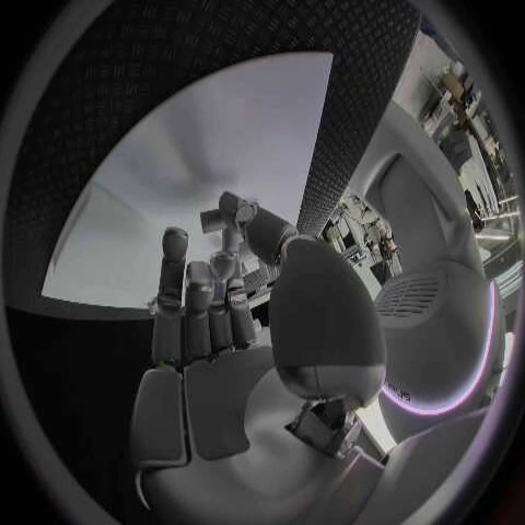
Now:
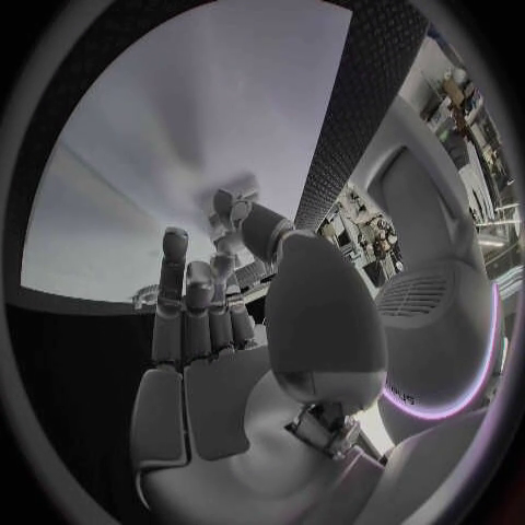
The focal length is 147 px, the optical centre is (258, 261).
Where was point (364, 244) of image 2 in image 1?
[371, 244]
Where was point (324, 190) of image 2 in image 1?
[322, 199]
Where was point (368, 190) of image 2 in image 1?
[366, 196]
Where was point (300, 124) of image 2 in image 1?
[294, 144]
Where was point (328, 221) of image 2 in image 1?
[333, 223]
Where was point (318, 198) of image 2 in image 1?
[318, 206]
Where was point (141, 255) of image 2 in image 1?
[155, 263]
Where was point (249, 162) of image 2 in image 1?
[251, 181]
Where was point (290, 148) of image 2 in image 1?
[286, 165]
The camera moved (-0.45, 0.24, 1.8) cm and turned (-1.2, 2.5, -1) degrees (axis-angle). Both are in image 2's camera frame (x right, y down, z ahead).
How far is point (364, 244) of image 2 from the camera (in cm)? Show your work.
Same point in image 1: (371, 244)
Lens distortion: too large to triangulate
Depth by eye ≈ 224.1 cm
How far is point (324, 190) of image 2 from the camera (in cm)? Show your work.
Same point in image 1: (322, 199)
Lens distortion: too large to triangulate
Depth by eye ≈ 21.6 cm
